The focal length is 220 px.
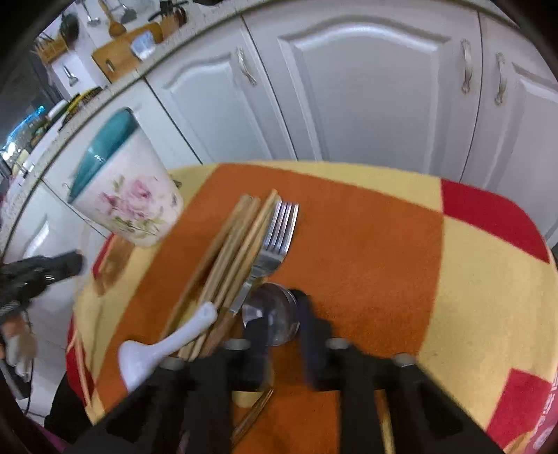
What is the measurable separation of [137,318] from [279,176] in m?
0.21

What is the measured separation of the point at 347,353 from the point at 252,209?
0.500 feet

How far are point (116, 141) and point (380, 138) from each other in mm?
475

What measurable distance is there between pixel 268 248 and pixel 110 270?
253 millimetres

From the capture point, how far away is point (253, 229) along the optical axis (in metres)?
0.18

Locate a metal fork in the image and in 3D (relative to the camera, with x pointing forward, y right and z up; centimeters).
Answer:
[279, 231], at (17.1, -0.1, 1.3)

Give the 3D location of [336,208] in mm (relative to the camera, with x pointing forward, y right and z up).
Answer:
(170, 45, 32)

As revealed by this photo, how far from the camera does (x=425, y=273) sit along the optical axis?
12.0 centimetres

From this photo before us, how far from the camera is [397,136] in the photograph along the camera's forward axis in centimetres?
36.7

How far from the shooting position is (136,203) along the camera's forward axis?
0.18m

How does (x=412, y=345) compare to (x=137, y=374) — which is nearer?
(x=412, y=345)

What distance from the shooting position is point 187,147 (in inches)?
28.66

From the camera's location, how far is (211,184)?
246 millimetres

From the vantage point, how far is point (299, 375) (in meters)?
0.12

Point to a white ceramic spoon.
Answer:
(167, 342)

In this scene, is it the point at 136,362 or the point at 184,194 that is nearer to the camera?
the point at 136,362

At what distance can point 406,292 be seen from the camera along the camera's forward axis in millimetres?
120

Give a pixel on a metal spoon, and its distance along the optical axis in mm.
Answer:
[272,311], 118 mm

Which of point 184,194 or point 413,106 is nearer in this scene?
point 184,194

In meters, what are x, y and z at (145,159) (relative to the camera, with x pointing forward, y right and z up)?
(0.171, -0.136, 0.089)
